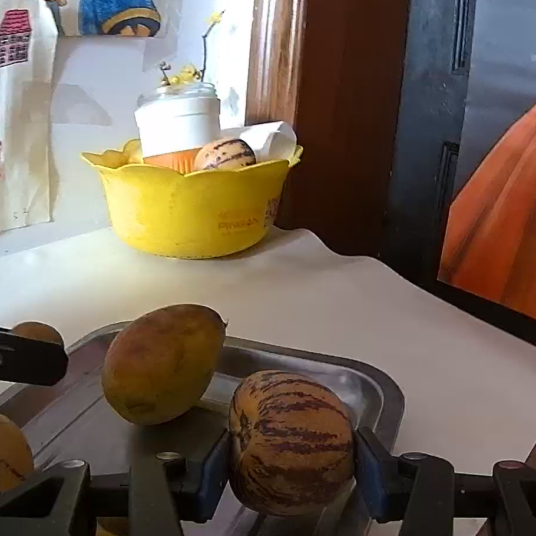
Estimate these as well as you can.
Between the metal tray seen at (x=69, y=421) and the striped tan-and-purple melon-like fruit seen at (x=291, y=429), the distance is 149 mm.
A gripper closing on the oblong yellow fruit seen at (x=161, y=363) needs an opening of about 51 mm.
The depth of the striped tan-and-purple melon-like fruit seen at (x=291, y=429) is 120 mm.
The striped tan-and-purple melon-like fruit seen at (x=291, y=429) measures 34 mm across.
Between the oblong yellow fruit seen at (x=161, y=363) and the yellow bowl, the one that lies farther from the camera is the yellow bowl.
